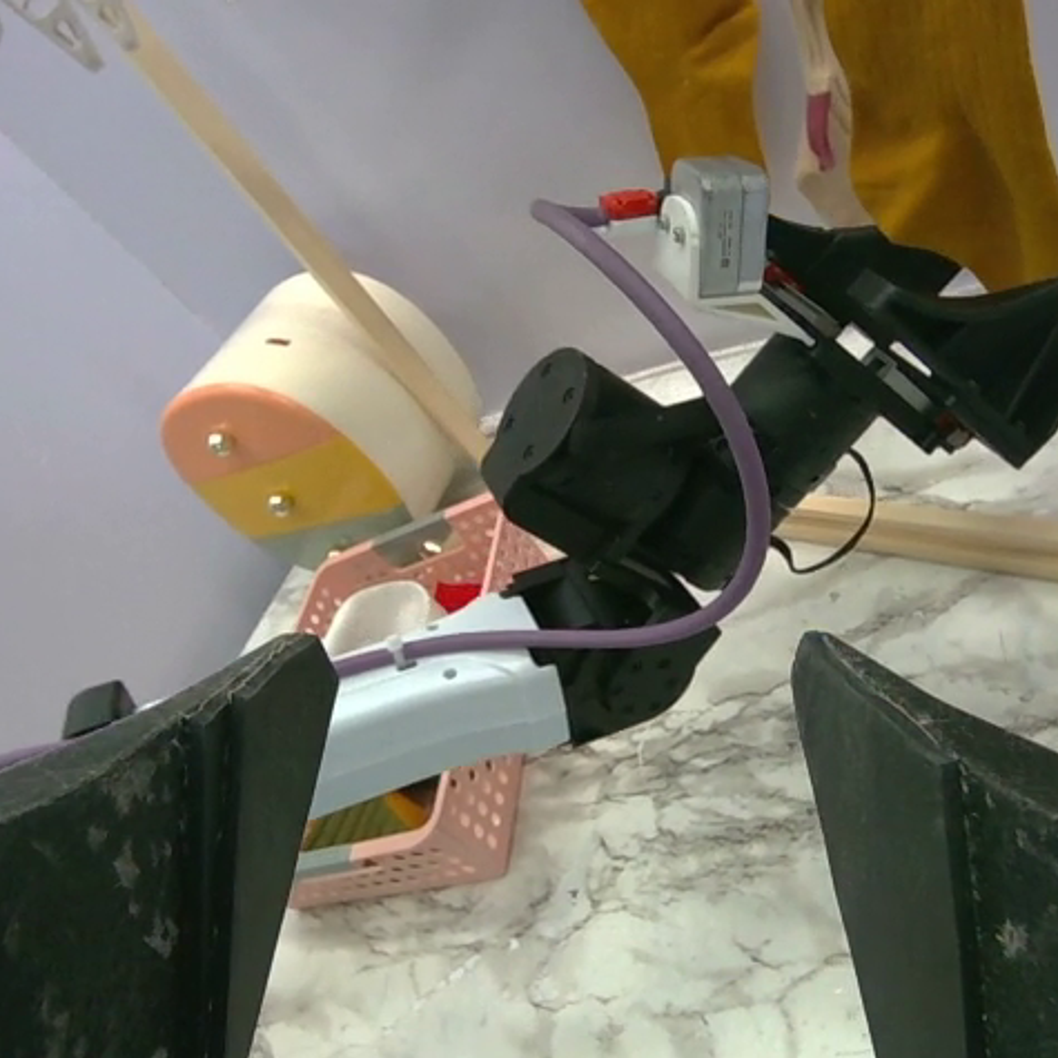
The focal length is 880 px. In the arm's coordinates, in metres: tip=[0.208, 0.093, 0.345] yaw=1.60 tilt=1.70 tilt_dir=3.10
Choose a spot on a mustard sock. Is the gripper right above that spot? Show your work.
Mustard sock: at (956, 179)
Where the gripper would land: below the image
Gap right in the image: about 0.129 m
Gap up in the image: about 0.259 m
Image right, in the arm's axes = (cos(yaw), sin(yaw)) = (cos(1.60), sin(1.60)) = (-0.029, 1.000)
Image up, in the arm's axes = (-sin(yaw), cos(yaw)) = (-1.000, -0.029)
Move = gap right * image right + gap up * image up = 0.129 * (-0.029, 1.000) + 0.259 * (-1.000, -0.029) = (-0.263, 0.121) m
Target = tip + move = (0.208, 0.093) + (-0.263, 0.121) = (-0.055, 0.214) m
Distance to move = sqrt((-0.263)^2 + 0.121^2) = 0.289 m
Lined up (within 0.02 m)? 0.289 >= 0.02, so no
